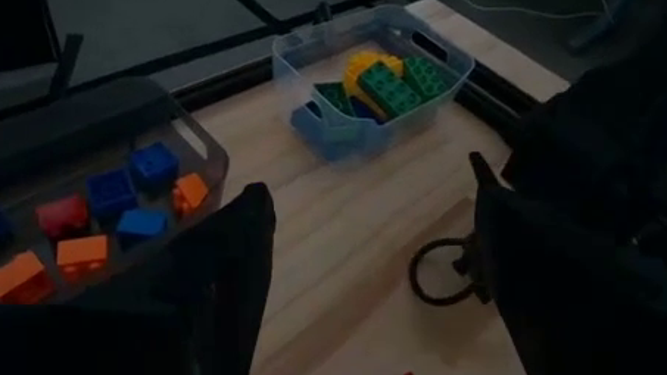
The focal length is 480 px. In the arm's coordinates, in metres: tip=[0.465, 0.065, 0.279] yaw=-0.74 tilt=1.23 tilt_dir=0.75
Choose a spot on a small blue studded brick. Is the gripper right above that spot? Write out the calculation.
Small blue studded brick: at (153, 163)
Going straight down, the gripper lands: below the image
Error right in the image: about -0.117 m
Error up in the image: about 0.221 m
Image right, in the arm's axes = (cos(yaw), sin(yaw)) = (cos(-0.74), sin(-0.74)) = (0.738, -0.674)
Image up, in the arm's axes = (-sin(yaw), cos(yaw)) = (0.674, 0.738)
Move = error right * image right + error up * image up = -0.117 * (0.738, -0.674) + 0.221 * (0.674, 0.738) = (0.063, 0.242) m
New position = tip + move = (0.465, 0.065) + (0.063, 0.242) = (0.528, 0.307) m
Distance to move = sqrt(0.063^2 + 0.242^2) = 0.250 m
Lined up (within 0.02 m)? 0.250 >= 0.02, so no
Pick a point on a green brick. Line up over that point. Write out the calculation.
Green brick: at (383, 86)
Going straight down, the gripper lands: below the image
Error right in the image: about 0.080 m
Error up in the image: about 0.328 m
Image right, in the arm's axes = (cos(yaw), sin(yaw)) = (cos(-0.74), sin(-0.74)) = (0.738, -0.674)
Image up, in the arm's axes = (-sin(yaw), cos(yaw)) = (0.674, 0.738)
Move = error right * image right + error up * image up = 0.080 * (0.738, -0.674) + 0.328 * (0.674, 0.738) = (0.280, 0.188) m
New position = tip + move = (0.465, 0.065) + (0.280, 0.188) = (0.745, 0.253) m
Distance to move = sqrt(0.280^2 + 0.188^2) = 0.337 m
Lined up already (within 0.02 m)? 0.337 >= 0.02, so no
